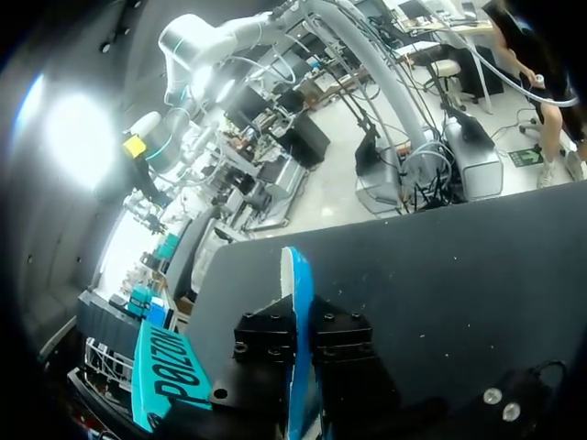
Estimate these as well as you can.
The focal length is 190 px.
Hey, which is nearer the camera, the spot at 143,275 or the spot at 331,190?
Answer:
The spot at 331,190 sits closer.
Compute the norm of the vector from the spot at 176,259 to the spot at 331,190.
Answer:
Best guess: 5.0 feet.
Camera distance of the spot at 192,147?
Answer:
About 4.6 feet from the camera.
